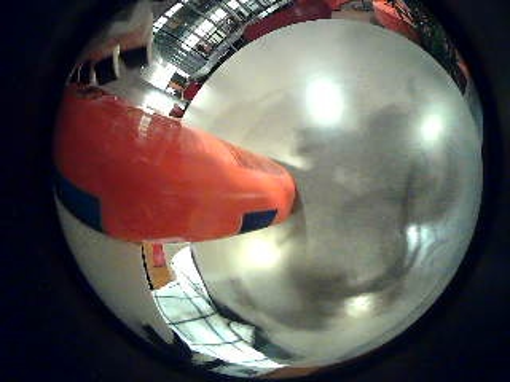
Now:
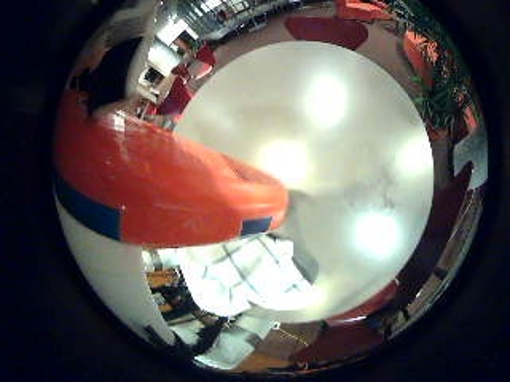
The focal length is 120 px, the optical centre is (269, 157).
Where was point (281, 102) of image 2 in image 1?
[223, 127]
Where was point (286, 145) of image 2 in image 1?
hidden
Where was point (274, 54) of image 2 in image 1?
[227, 69]
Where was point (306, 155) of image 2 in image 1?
hidden
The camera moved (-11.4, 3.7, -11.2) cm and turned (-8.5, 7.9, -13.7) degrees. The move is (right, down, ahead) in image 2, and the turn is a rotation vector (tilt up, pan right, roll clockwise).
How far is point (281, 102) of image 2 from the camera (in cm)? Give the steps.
Match in image 1: (223, 127)
Lens distortion: small
Without the rotation = (223, 127) rotated by (8.5, -7.9, 13.7) degrees = (212, 91)
Disparity in x = 212 - 281 = -69 px
Pixels from centre = 212 - 269 = -57 px
Depth = (focal length × move right - pixels from centre × move ahead) / disparity = (120 × (-11.4) - (-57) × (-11.2)) / (-69) = (-1368 - 638.4) / (-69) = -2006.4 / (-69) = 29.1 cm
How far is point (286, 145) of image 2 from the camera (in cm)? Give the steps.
Match in image 1: hidden, so can't triangulate
Depth by eye ≈ 24.7 cm
